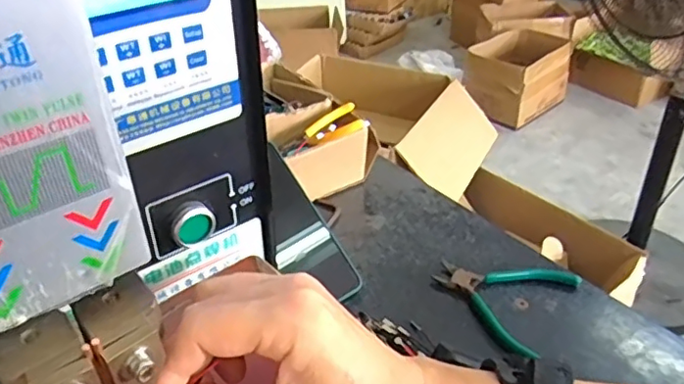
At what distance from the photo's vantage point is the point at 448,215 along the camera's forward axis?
0.630m

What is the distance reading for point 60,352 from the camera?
20.5cm

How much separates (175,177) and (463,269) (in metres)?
0.292

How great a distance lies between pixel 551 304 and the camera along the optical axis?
525 millimetres

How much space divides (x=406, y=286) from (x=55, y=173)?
1.295 ft

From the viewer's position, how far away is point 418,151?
1359 millimetres

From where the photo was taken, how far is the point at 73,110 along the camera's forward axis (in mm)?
181

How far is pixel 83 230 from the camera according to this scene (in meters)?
0.202

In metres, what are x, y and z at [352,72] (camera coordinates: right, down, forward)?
(0.026, -0.302, 1.481)

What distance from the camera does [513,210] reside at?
1209 millimetres

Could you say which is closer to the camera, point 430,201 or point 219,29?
point 219,29

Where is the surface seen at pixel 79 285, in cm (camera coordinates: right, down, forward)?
(-9.3, 3.3, 20.9)

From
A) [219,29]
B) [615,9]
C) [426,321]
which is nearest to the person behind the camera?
[219,29]

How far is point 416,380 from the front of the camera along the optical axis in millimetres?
257

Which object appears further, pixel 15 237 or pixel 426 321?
pixel 426 321

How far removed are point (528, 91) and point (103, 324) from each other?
2.573 metres

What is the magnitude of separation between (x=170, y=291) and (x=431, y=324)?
0.732ft

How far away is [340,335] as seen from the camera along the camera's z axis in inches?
9.25

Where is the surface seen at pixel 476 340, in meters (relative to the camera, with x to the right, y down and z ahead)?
(0.113, 0.125, 0.495)

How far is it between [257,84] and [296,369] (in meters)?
0.200

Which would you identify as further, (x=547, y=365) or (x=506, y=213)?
(x=506, y=213)

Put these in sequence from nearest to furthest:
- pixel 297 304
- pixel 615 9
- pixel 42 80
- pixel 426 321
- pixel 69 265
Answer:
pixel 42 80
pixel 69 265
pixel 297 304
pixel 426 321
pixel 615 9

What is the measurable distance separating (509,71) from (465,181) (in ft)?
4.255
